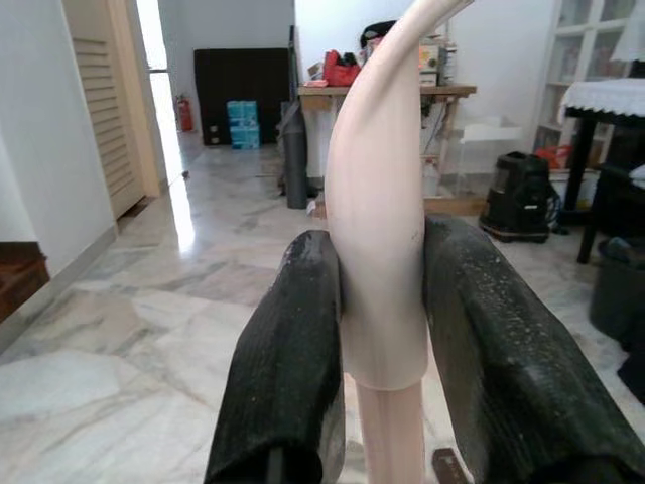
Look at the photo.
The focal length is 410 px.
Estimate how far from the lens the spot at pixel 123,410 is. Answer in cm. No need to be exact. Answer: Estimated at 104cm.
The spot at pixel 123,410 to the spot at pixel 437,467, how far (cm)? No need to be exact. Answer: ~78cm
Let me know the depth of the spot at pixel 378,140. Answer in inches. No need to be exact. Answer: 3in, roughly.
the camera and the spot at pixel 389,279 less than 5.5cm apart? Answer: No
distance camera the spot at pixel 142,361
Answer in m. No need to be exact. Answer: The spot at pixel 142,361 sits about 1.20m away.
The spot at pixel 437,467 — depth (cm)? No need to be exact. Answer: The camera is 85cm from the spot at pixel 437,467.
